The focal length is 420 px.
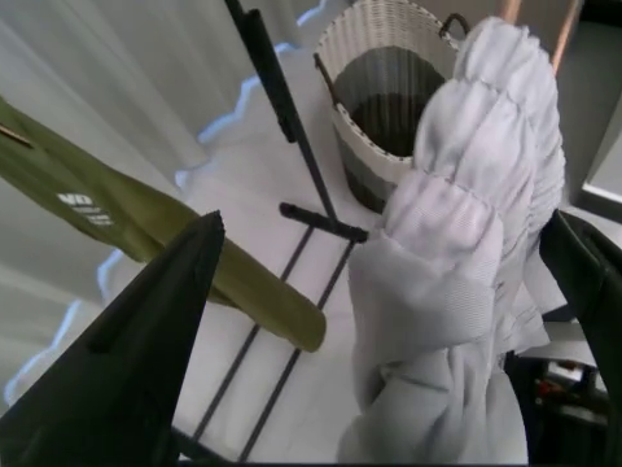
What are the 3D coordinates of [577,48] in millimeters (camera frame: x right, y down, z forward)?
(983, -683, 1455)

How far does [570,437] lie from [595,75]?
4.083 feet

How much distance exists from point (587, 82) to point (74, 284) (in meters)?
1.835

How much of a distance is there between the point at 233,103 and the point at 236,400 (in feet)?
3.611

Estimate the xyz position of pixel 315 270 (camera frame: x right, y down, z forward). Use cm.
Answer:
(1.9, 11.5, 129.6)

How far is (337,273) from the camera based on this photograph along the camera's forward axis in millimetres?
1267

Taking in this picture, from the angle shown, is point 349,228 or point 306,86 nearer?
point 349,228

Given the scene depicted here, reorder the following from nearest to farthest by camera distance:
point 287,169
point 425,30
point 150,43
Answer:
point 425,30 → point 150,43 → point 287,169

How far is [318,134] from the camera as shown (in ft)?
5.115

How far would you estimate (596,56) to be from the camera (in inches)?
55.91

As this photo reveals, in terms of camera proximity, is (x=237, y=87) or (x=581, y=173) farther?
(x=237, y=87)

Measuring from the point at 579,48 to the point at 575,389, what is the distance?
1272mm

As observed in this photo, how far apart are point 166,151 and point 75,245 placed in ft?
1.337

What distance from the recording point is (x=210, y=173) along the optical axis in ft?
5.187

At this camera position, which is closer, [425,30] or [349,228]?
[425,30]

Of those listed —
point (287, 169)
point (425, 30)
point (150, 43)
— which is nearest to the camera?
point (425, 30)

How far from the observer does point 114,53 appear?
3.799 feet

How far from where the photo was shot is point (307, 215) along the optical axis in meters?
1.354

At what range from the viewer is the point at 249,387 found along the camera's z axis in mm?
1194

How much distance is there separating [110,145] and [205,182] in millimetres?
376

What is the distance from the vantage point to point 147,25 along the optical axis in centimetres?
123.5

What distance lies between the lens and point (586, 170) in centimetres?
123.4

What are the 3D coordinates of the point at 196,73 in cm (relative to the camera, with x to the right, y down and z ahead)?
(-38.4, -54.3, 146.4)
